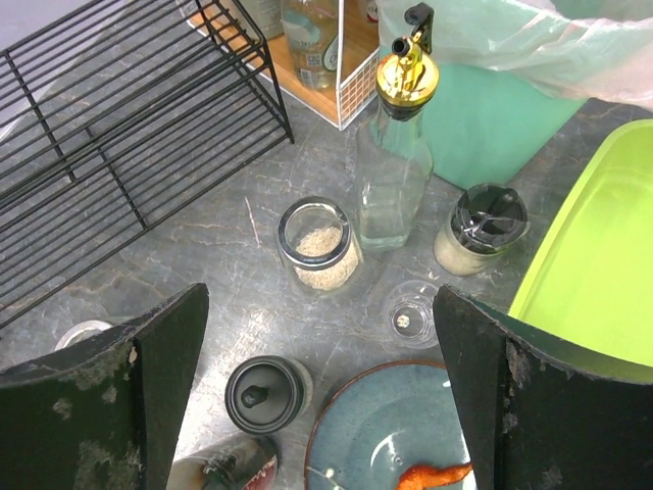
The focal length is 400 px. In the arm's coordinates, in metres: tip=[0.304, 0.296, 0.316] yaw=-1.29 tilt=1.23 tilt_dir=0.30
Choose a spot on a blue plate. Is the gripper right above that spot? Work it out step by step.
Blue plate: pixel (391, 421)
Going straight down, the gripper lands at: (342, 357)
Gap right in the picture ≈ 0.048 m
Gap up in the picture ≈ -0.064 m
Picture right, in the arm's axes = (cos(yaw), sin(yaw)) = (cos(-1.29), sin(-1.29)) = (0.277, -0.961)
Picture up, in the arm's axes = (-sin(yaw), cos(yaw)) = (0.961, 0.277)
Move = gap right × picture right + gap up × picture up = 0.048 × (0.277, -0.961) + (-0.064) × (0.961, 0.277) = (-0.048, -0.064) m
Target = tip + move = (0.304, 0.296) + (-0.048, -0.064) = (0.256, 0.232) m
Distance to move = √((-0.048)² + (-0.064)²) = 0.080 m
Lined up (within 0.02 m)? 0.080 ≥ 0.02, so no
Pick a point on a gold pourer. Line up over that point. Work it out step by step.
Gold pourer: pixel (406, 74)
Going straight down, the gripper lands at: (342, 357)
Gap right in the picture ≈ 0.047 m
Gap up in the picture ≈ 0.126 m
Picture right, in the arm's axes = (cos(yaw), sin(yaw)) = (cos(-1.29), sin(-1.29)) = (0.277, -0.961)
Picture up, in the arm's axes = (-sin(yaw), cos(yaw)) = (0.961, 0.277)
Move = gap right × picture right + gap up × picture up = 0.047 × (0.277, -0.961) + 0.126 × (0.961, 0.277) = (0.134, -0.010) m
Target = tip + move = (0.304, 0.296) + (0.134, -0.010) = (0.438, 0.286) m
Distance to move = √(0.134² + (-0.010)²) = 0.134 m
Lined up to begin with (within 0.02 m)? 0.134 ≥ 0.02, so no
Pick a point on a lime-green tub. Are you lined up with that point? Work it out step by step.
Lime-green tub: pixel (586, 290)
Going straight down, the gripper lands at: (342, 357)
Gap right in the picture ≈ 0.269 m
Gap up in the picture ≈ 0.064 m
Picture right, in the arm's axes = (cos(yaw), sin(yaw)) = (cos(-1.29), sin(-1.29)) = (0.277, -0.961)
Picture up, in the arm's axes = (-sin(yaw), cos(yaw)) = (0.961, 0.277)
Move = gap right × picture right + gap up × picture up = 0.269 × (0.277, -0.961) + 0.064 × (0.961, 0.277) = (0.136, -0.241) m
Target = tip + move = (0.304, 0.296) + (0.136, -0.241) = (0.440, 0.055) m
Distance to move = √(0.136² + (-0.241)²) = 0.277 m
Lined up (within 0.02 m)? 0.277 ≥ 0.02, so no
